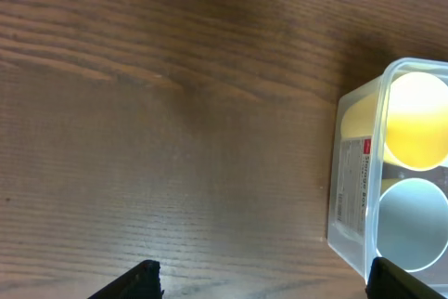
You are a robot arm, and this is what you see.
Looking at the image, is the yellow cup at x=424, y=110 situated on the gripper's left or right?
Right

If the gripper moves 8 centimetres in the direction it points, is it still short of the yellow cup at x=424, y=110, or not? True or false?
True

